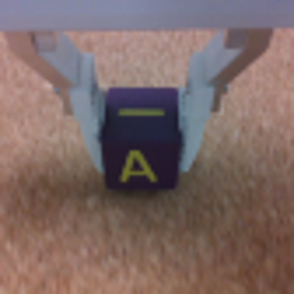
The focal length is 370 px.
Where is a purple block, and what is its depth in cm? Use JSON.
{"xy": [141, 134], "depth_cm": 16.1}
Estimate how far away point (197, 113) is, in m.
0.153
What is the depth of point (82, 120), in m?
0.156
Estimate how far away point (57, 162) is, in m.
0.197
